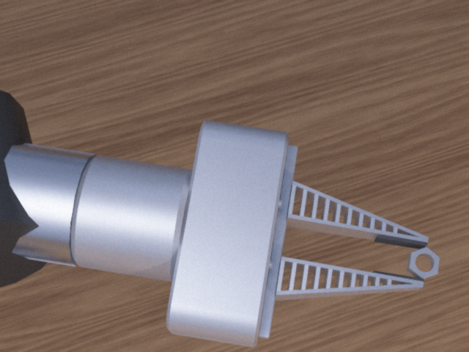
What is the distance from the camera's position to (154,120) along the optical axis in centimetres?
88.3

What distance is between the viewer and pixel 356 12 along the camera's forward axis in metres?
0.953

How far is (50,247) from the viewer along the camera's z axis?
0.452 m

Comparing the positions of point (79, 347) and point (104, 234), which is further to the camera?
point (79, 347)

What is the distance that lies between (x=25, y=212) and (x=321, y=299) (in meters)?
0.407

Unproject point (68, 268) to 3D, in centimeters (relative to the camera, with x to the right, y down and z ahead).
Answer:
(-16.0, 8.9, 80.2)

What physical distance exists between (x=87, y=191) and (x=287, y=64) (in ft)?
1.672

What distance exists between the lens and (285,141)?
458 millimetres

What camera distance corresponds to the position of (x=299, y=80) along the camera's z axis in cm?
90.8

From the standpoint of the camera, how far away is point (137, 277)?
0.798 m

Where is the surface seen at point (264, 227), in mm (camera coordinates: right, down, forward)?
(16, 28, 445)

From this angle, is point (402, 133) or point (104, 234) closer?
point (104, 234)

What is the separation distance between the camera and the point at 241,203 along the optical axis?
0.448m

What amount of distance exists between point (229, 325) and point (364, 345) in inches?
14.30

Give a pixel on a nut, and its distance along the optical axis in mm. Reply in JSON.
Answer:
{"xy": [430, 256], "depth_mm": 463}

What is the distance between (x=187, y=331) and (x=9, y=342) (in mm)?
381

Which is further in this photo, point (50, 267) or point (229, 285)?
point (50, 267)

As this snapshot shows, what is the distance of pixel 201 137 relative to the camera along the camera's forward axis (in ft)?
1.503
